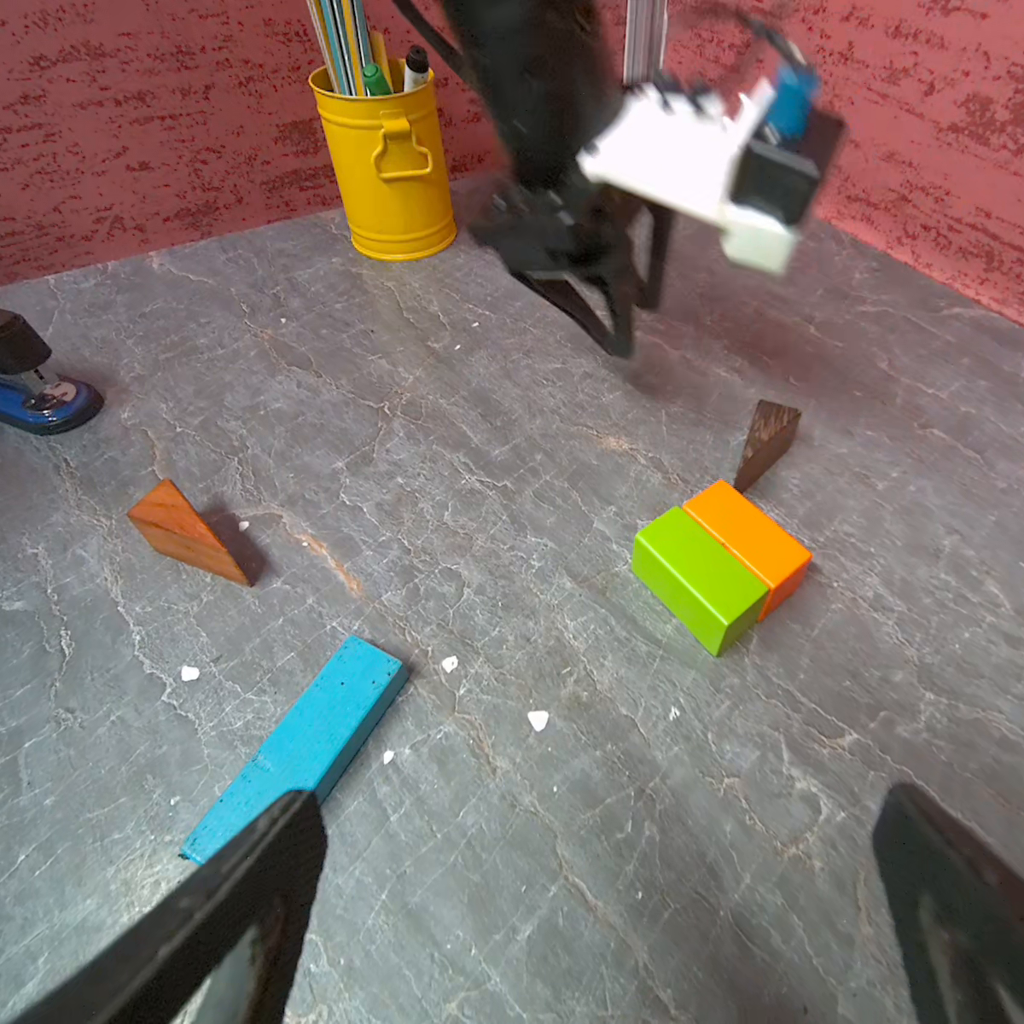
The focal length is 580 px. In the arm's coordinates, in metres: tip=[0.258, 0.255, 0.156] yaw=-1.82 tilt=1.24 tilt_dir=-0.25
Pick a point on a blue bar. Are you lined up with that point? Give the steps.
Blue bar: at (303, 749)
Where the gripper would land, going straight down: (589, 974)
Error right in the picture ≈ -0.114 m
Error up in the picture ≈ 0.062 m
Picture right, in the arm's axes = (cos(yaw), sin(yaw)) = (cos(-1.82), sin(-1.82)) = (-0.247, -0.969)
Picture up, in the arm's axes = (-sin(yaw), cos(yaw)) = (0.969, -0.247)
Move = error right × picture right + error up × picture up = -0.114 × (-0.247, -0.969) + 0.062 × (0.969, -0.247) = (0.088, 0.095) m
Goal = tip + move = (0.258, 0.255) + (0.088, 0.095) = (0.346, 0.350) m
Distance to move = √(0.088² + 0.095²) = 0.129 m
Lined up (within 0.02 m)? 0.129 ≥ 0.02, so no
